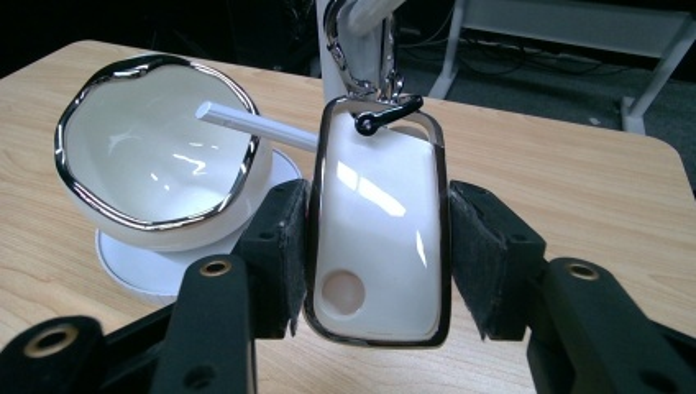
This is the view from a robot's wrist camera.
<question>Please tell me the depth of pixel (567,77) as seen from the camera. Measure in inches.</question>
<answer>65.0in</answer>
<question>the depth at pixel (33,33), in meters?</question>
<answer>1.054m</answer>
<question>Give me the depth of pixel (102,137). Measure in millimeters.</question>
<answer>242mm</answer>
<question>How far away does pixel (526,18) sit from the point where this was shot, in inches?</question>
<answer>53.2in</answer>
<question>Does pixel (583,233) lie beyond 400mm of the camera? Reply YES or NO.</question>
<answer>NO</answer>
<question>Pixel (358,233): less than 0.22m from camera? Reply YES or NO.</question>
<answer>YES</answer>
